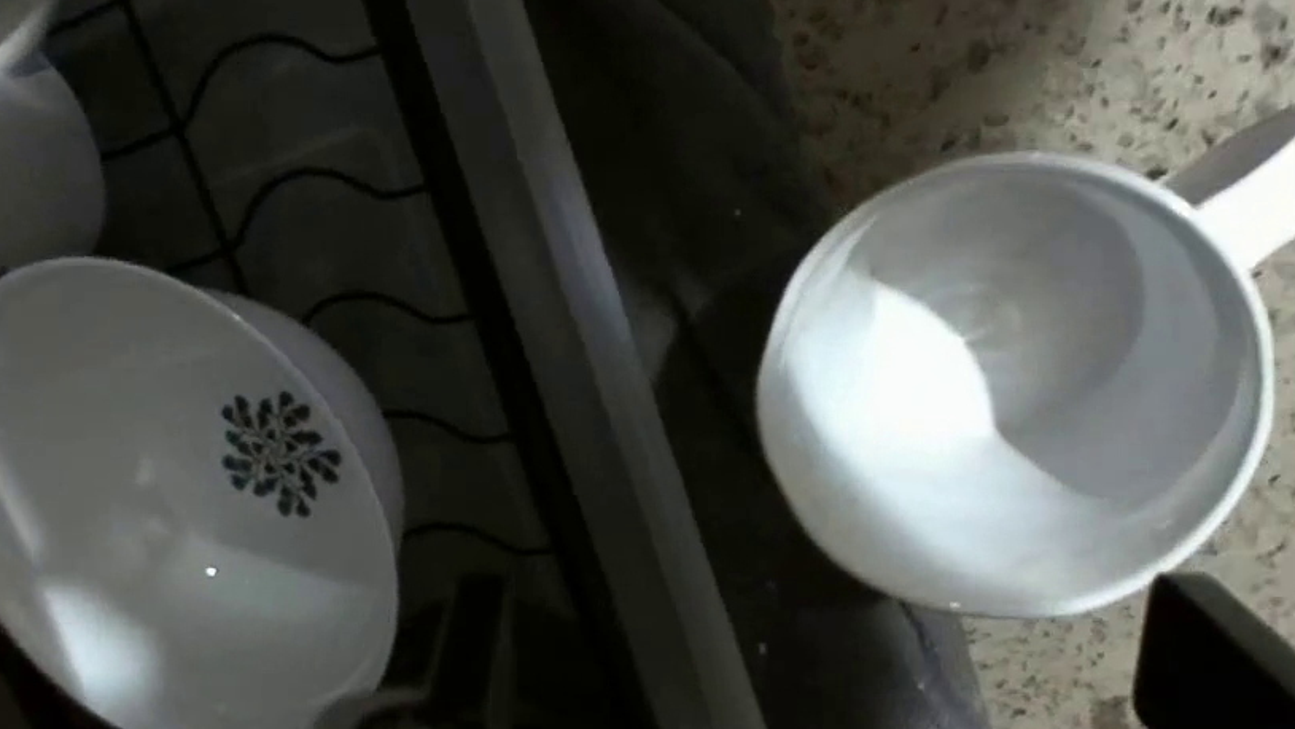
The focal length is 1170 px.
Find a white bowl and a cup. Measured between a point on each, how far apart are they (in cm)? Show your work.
White bowl: pixel (158, 432), depth ≈ 35.9 cm
Cup: pixel (1014, 384), depth ≈ 34.0 cm
Gap in the image plane ≈ 25.7 cm
Depth gap = 35.9 - 34.0 = 1.9 cm
Straight-line distance = √(gap in the image plane² + depth gap²) = √(25.7² + 1.9²) = 25.8 cm
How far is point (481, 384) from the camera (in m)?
0.34
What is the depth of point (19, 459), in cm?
33.6
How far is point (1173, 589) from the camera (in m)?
0.15
